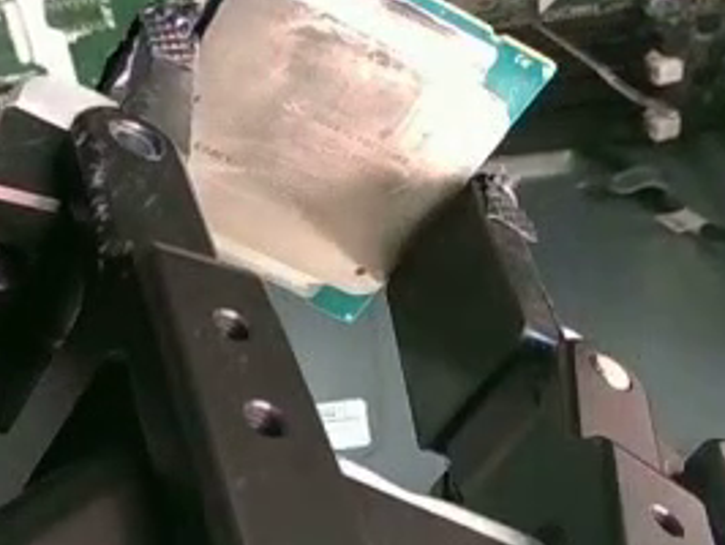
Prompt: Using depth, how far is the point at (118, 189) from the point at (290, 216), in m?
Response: 0.053 meters

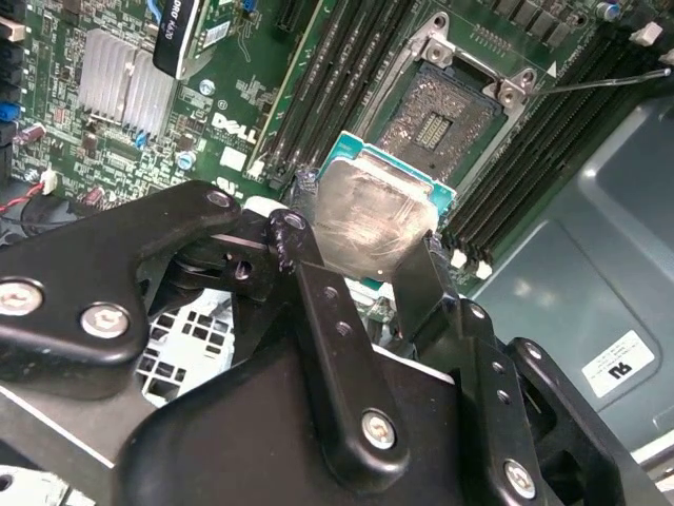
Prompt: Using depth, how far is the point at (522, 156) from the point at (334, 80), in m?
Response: 0.116 meters

